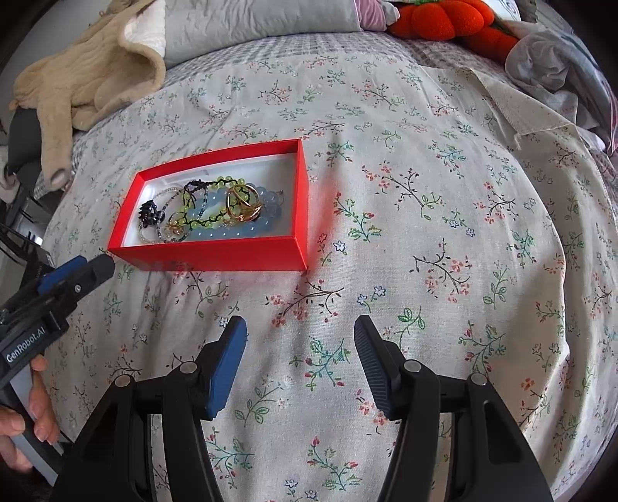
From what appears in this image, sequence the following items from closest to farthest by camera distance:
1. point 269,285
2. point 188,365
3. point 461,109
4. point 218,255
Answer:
1. point 188,365
2. point 218,255
3. point 269,285
4. point 461,109

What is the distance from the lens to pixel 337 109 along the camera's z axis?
29.2cm

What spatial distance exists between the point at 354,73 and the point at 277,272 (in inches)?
13.59

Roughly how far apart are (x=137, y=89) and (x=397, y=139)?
0.593m

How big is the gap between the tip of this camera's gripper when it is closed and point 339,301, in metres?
0.055

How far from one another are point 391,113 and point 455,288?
260 mm

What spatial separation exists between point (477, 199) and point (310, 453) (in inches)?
10.51

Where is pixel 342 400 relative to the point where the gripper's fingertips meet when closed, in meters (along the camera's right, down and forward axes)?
(0.027, 0.062, 0.017)

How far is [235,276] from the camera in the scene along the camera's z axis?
0.201 metres

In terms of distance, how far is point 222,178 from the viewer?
18.1 centimetres

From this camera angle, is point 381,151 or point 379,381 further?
point 381,151

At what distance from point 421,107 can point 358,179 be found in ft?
0.668

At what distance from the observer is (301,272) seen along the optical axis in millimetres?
194

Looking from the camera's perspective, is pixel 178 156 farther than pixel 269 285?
Yes

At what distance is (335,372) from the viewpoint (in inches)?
6.09

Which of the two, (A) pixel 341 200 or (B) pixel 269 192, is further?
(A) pixel 341 200

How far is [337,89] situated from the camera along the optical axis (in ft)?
0.990

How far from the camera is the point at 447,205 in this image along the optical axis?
7.50 inches

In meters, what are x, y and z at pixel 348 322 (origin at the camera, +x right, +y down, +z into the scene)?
(0.034, 0.045, 0.168)

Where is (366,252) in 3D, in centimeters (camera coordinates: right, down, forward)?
(5.2, -0.7, 18.7)

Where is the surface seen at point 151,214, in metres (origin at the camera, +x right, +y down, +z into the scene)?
(-0.142, -0.045, 0.189)

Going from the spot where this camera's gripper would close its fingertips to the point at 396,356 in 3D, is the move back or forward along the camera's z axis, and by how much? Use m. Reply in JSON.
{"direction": "back", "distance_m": 0.048}

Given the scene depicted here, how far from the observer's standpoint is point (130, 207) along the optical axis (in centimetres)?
19.3

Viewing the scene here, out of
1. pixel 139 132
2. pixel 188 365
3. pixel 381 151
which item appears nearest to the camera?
pixel 188 365

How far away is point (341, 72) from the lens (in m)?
0.295

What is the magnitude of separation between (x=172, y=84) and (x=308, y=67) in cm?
30.5

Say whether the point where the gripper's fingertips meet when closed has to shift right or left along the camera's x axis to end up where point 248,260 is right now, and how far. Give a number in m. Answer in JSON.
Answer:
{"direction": "left", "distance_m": 0.041}
